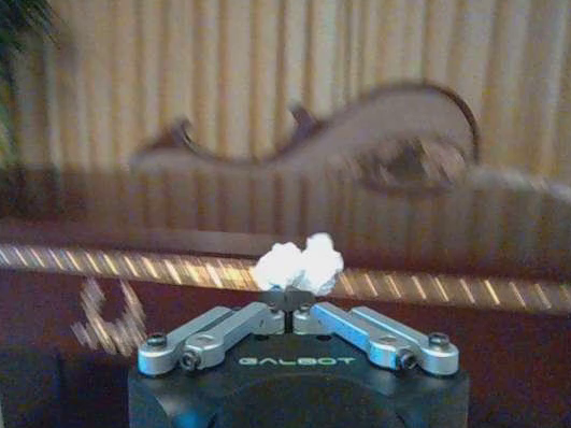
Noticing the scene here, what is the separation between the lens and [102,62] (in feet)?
8.269

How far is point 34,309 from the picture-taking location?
466 millimetres

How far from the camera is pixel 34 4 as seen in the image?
198.2cm

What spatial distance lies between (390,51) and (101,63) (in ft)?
5.710

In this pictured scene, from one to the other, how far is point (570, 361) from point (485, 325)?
8.6cm

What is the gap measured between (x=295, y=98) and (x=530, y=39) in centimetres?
129.0

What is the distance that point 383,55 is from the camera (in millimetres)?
2383

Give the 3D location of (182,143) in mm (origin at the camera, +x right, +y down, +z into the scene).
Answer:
(-506, -346, 2032)

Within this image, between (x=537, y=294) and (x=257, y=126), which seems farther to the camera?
(x=257, y=126)

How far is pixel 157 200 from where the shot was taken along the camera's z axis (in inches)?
23.16

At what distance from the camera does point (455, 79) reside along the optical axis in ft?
7.756

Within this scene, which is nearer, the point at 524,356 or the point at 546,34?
the point at 524,356

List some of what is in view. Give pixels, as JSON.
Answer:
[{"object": "white paper wad", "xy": [299, 264]}]

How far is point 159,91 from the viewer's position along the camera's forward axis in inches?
99.79

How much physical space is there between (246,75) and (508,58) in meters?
1.438

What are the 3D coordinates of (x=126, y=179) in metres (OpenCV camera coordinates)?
(-0.286, -0.063, 0.740)

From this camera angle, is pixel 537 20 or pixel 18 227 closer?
pixel 18 227

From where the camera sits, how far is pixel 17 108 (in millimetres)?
2605
